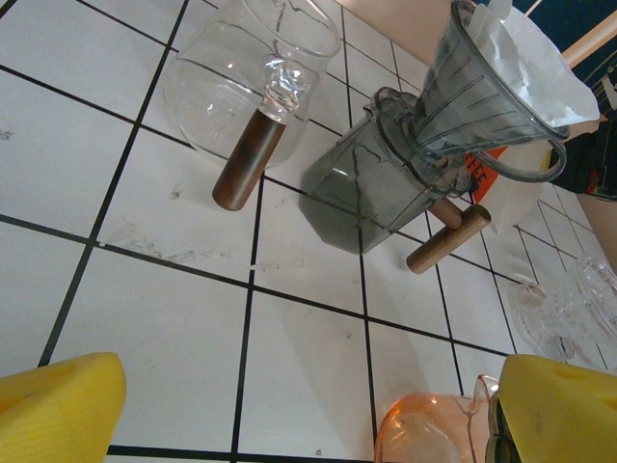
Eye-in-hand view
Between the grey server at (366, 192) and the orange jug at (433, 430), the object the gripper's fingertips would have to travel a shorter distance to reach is the grey server.
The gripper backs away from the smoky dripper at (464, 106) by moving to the left.
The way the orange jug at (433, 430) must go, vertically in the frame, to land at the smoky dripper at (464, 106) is up.
